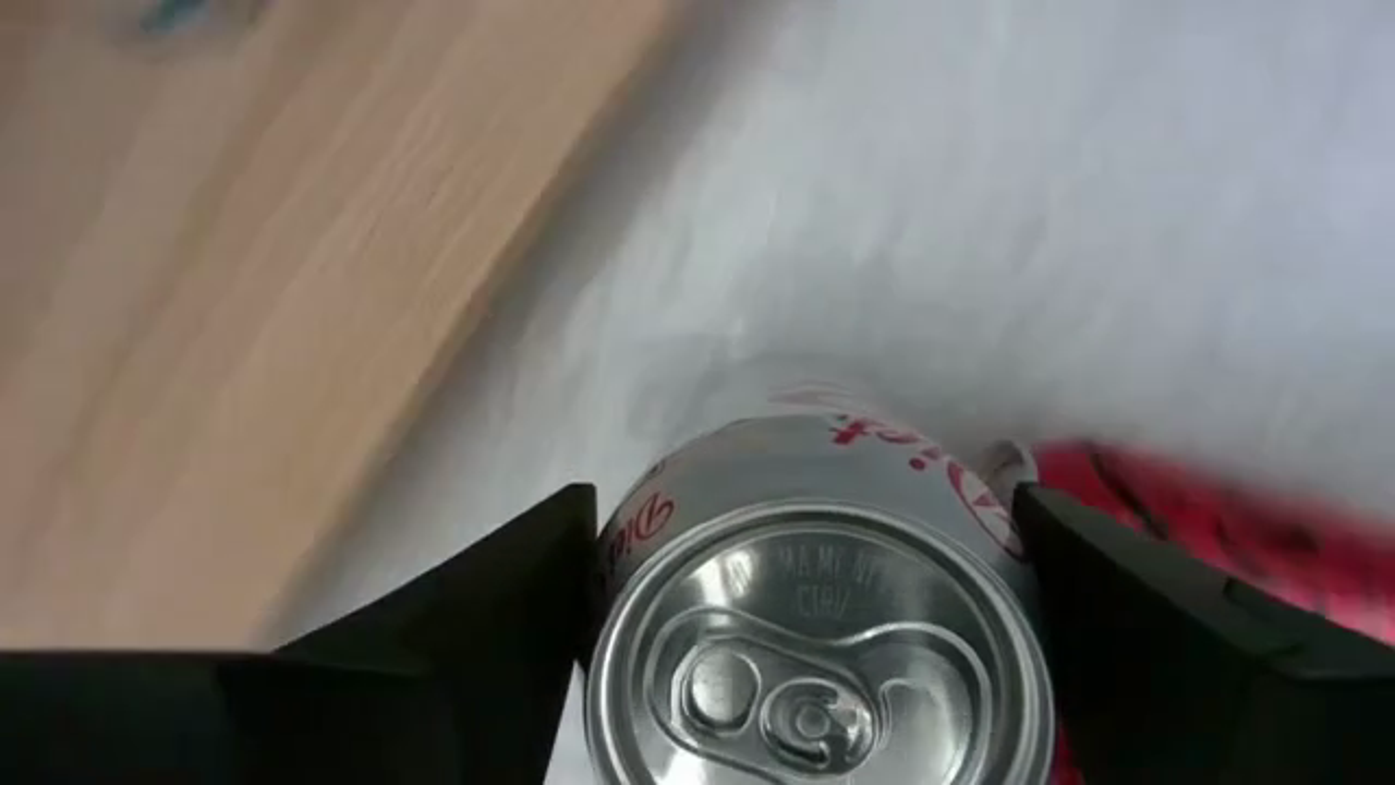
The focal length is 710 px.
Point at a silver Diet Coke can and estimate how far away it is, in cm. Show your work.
Position in the image: (816, 655)
Edges: (598, 582), (1032, 582)
Size in pixels = 1032 - 598 = 434 px
Real size ≈ 5.1 cm
Depth = focal length × real size / size in pixels = 710 × 5.1 / 434 = 8.3 cm
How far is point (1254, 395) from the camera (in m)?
0.18
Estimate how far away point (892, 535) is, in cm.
7.9
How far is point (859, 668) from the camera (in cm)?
8.0
